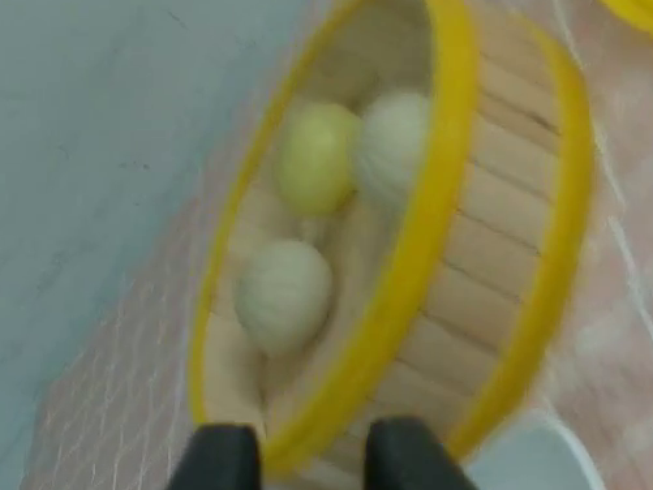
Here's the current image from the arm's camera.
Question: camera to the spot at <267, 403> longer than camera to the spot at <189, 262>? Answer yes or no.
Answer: no

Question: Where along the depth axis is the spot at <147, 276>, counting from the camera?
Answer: 95.5 cm

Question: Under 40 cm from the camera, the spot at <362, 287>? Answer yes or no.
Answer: no

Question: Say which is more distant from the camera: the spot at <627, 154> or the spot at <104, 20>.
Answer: the spot at <104, 20>

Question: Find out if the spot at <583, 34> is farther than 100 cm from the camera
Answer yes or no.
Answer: no

